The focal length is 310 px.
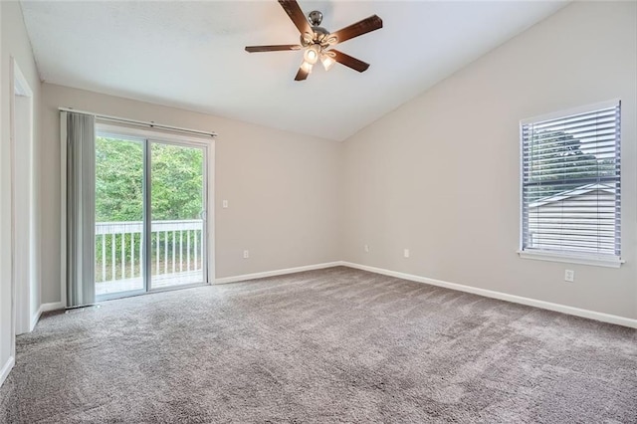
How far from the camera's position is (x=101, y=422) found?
1.66 m

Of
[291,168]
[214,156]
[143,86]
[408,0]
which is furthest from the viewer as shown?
[291,168]

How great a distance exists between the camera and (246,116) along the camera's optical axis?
475 centimetres

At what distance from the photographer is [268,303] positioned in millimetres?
3719

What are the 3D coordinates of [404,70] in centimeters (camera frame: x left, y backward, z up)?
(-112, -409, 185)

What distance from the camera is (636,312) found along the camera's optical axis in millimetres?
2967

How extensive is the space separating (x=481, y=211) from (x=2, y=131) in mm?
4665

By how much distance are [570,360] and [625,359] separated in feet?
1.38

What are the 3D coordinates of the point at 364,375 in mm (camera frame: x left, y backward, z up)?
(-312, -2119, -1105)

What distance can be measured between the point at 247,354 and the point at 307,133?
4070 mm

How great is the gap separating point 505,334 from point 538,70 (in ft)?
9.64

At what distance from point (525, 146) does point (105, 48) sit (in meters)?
4.62

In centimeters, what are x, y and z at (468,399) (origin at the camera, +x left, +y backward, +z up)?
(-89, -186, -111)

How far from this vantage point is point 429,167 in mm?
4637

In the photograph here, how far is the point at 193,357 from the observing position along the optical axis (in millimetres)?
2377

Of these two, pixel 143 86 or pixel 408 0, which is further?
pixel 143 86

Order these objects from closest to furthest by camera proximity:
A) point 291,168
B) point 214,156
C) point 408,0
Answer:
point 408,0 → point 214,156 → point 291,168

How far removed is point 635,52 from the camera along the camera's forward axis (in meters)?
2.96

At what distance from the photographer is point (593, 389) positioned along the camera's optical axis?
6.48 feet

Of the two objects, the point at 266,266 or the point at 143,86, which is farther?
the point at 266,266

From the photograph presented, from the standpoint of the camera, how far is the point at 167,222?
4.30 metres

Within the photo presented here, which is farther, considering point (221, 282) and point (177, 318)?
point (221, 282)

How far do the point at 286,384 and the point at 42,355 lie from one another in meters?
1.94
